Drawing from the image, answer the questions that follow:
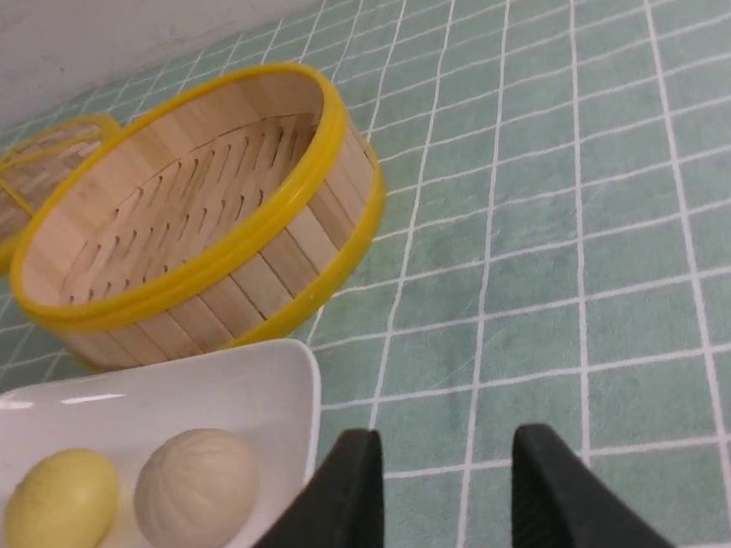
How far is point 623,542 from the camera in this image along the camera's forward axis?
0.079 m

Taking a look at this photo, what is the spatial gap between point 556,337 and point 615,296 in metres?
0.032

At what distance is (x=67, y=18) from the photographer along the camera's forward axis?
83.5 centimetres

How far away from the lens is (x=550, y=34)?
1.674 feet

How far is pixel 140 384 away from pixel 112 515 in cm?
8.2

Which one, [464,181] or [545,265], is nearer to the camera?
[545,265]

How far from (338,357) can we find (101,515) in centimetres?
12.8

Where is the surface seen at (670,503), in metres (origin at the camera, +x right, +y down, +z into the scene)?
(0.105, 0.079, 0.255)

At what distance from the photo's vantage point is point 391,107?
0.544m

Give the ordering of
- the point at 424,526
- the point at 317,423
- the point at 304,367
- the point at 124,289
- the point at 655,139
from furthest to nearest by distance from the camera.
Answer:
the point at 124,289 > the point at 655,139 > the point at 304,367 > the point at 317,423 > the point at 424,526

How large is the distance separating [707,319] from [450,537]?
0.134 meters

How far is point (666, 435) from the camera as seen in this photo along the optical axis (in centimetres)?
27.3

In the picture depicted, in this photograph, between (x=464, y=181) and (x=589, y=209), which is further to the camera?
(x=464, y=181)

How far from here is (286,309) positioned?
41.1 cm

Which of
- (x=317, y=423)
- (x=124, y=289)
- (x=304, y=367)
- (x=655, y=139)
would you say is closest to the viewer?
(x=317, y=423)

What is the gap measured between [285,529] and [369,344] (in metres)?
0.293

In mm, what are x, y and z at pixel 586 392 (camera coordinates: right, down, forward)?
(89, 48, 302)

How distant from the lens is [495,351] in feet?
1.112

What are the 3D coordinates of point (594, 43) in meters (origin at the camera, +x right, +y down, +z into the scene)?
(0.145, -0.146, 0.478)

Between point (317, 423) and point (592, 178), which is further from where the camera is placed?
point (592, 178)

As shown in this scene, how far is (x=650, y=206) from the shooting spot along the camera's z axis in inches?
14.05

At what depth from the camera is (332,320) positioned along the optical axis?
1.330ft

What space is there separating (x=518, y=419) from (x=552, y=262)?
0.089 metres
